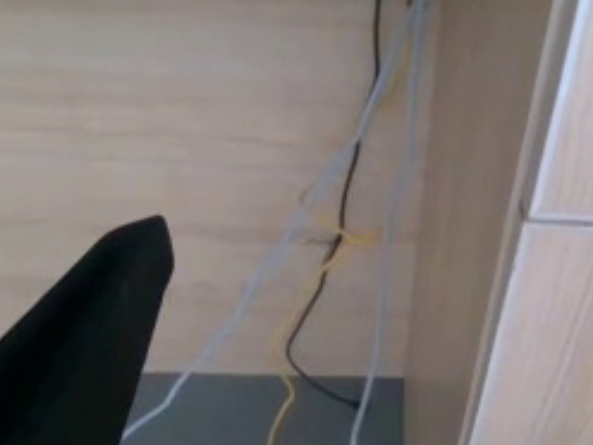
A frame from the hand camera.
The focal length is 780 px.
From the camera's viewpoint, the closer of point (118, 252) and point (99, 127) is point (118, 252).
Point (529, 96) is at a depth of 301 mm.
From the look of it, point (144, 190) is 1044 mm from the camera.
The Euclidean distance from point (118, 252) to point (362, 252) measures 950 mm.
Looking through the camera, point (362, 252) is about 1061 mm away.
